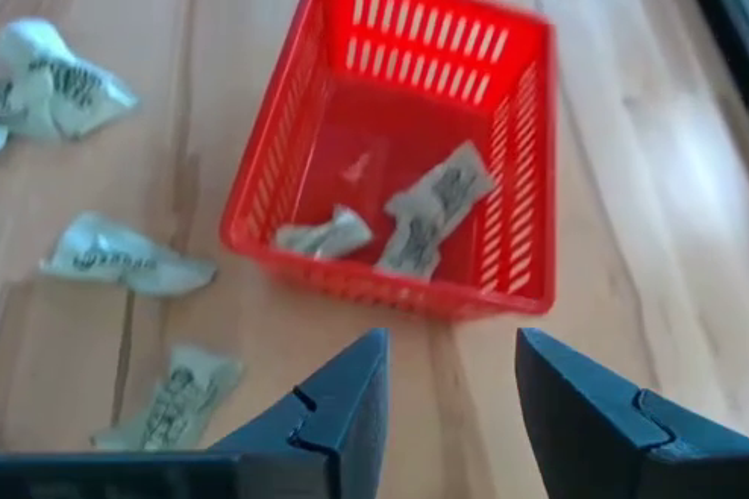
Left/right direction to push the crinkled packet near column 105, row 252 to the red basket near column 411, row 76: right.
Along the image's vertical axis, the red basket near column 411, row 76 is displaced from the crinkled packet in this direction: up.
